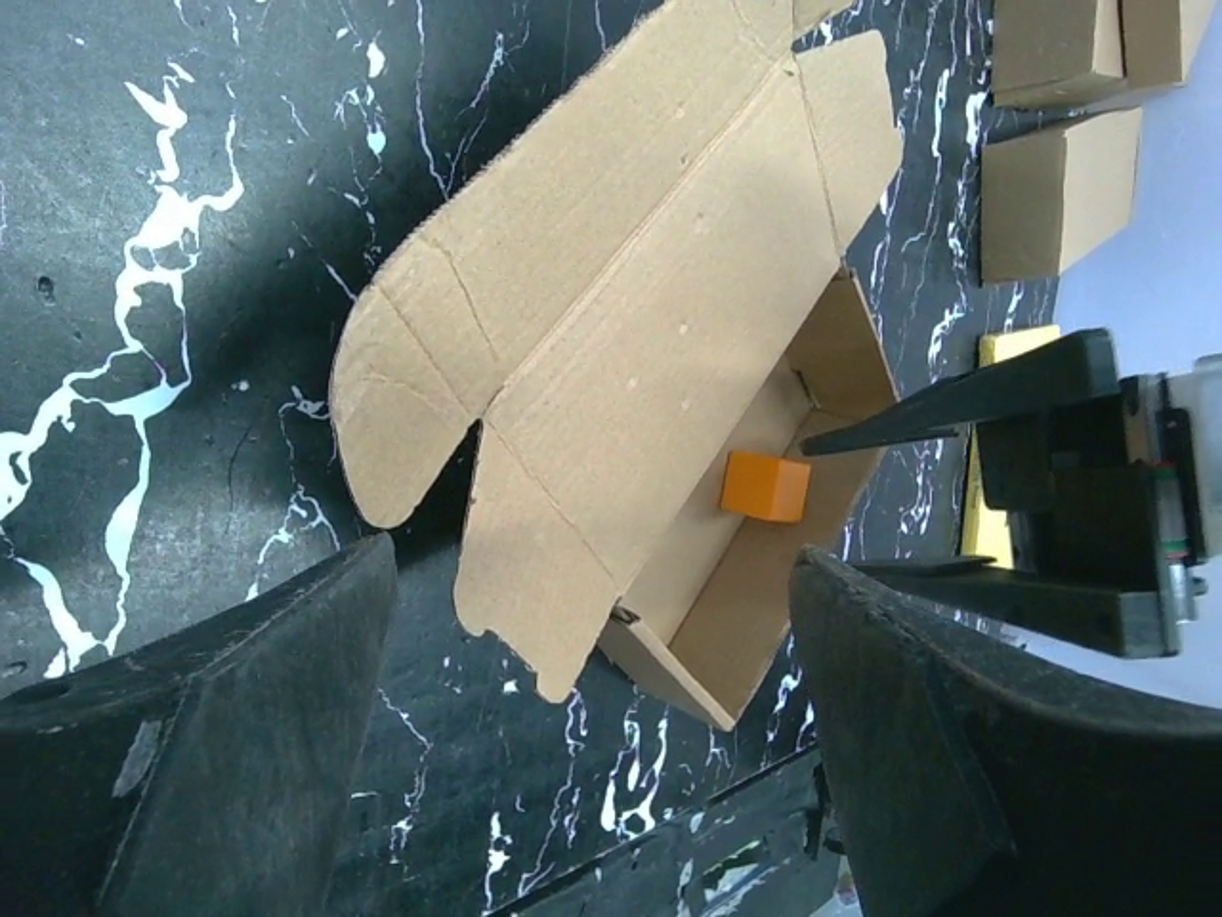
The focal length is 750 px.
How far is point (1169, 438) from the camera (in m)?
0.227
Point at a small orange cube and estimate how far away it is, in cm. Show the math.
Location: (766, 488)
Edge pixels: (724, 480), (806, 495)
Size in the image = √((806 − 724)² + (495 − 480)²) = 83 px
Real size ≈ 4.0 cm
Distance = focal length × real size ÷ size in the image = 750 × 4.0 ÷ 83 = 36.1 cm
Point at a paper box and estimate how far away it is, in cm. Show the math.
Location: (1058, 190)
Edge pixels: (1061, 125), (1061, 272)
Size in the image = 272 − 125 = 147 px
Real size ≈ 9.3 cm
Distance = focal length × real size ÷ size in the image = 750 × 9.3 ÷ 147 = 47.4 cm
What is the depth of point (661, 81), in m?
0.206
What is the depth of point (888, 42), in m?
0.407
